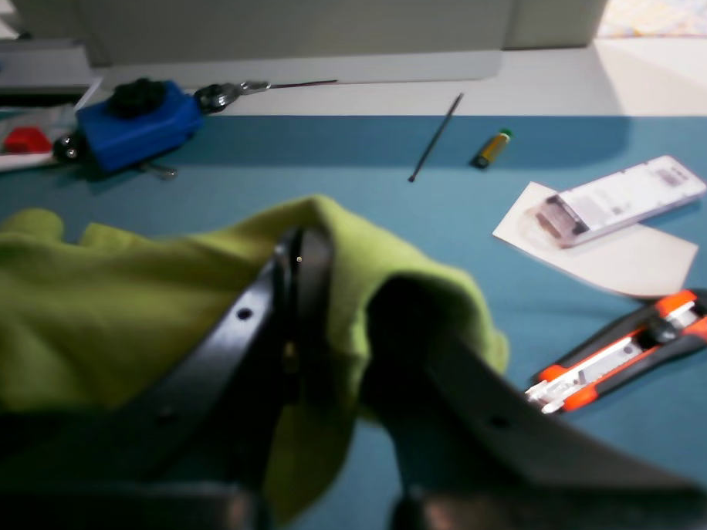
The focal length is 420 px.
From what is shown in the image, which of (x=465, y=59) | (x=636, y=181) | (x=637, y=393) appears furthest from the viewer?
(x=465, y=59)

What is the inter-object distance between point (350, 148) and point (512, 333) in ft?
0.82

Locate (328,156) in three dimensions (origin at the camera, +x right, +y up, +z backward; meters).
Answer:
(-0.027, 0.115, -0.449)

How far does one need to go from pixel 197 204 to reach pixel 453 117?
29.2cm

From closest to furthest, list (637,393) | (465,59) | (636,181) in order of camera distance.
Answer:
(637,393) < (636,181) < (465,59)

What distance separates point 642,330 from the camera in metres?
0.31

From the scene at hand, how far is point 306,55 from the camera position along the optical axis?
1.911 feet

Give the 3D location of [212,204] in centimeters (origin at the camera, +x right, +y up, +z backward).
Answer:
(-14.2, 6.0, -41.7)

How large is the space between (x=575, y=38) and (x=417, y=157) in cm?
28.9

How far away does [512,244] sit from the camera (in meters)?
0.38

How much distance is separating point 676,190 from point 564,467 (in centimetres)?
43.5

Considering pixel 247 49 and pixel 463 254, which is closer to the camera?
pixel 463 254

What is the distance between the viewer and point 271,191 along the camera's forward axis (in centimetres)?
42.4

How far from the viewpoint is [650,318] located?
31.6 centimetres

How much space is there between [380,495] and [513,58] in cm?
51.5

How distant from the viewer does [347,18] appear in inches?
21.47

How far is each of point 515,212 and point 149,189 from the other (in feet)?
1.21

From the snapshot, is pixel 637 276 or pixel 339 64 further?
pixel 339 64

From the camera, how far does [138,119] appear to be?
470 millimetres

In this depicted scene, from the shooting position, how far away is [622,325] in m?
0.32

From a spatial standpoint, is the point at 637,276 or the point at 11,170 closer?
the point at 637,276

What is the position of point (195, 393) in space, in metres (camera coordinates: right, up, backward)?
(-0.024, -0.019, -0.062)

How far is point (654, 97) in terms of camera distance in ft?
1.57
